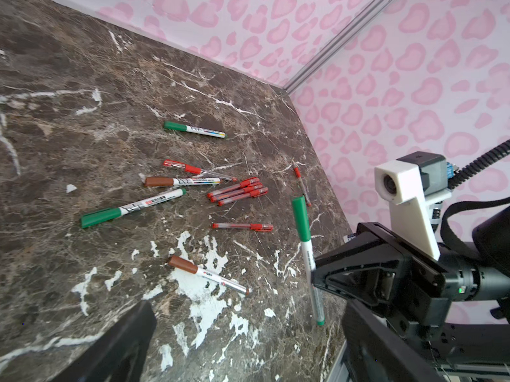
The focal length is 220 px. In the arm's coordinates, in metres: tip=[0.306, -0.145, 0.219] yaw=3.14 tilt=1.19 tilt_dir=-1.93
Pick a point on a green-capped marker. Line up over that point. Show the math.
Green-capped marker: at (132, 210)
Spot straight below the gripper: (110, 332)
Error right in the image: about -0.015 m (measured in the arm's xy plane; from this camera angle, the point appears right of the landing spot)
Error up in the image: about 0.126 m
Image right, in the arm's axes = (cos(yaw), sin(yaw)) = (cos(3.14), sin(3.14)) = (-1.000, 0.002)
Image up, in the arm's axes = (-sin(yaw), cos(yaw)) = (-0.002, -1.000)
Move = error right * image right + error up * image up = -0.015 * (-1.000, 0.002) + 0.126 * (-0.002, -1.000) = (0.015, -0.126) m
Target = tip + move = (0.306, -0.145) + (0.015, -0.126) = (0.321, -0.271) m
Distance to move = sqrt(0.015^2 + (-0.126)^2) = 0.127 m
Lined up already (within 0.02 m)? 0.127 >= 0.02, so no
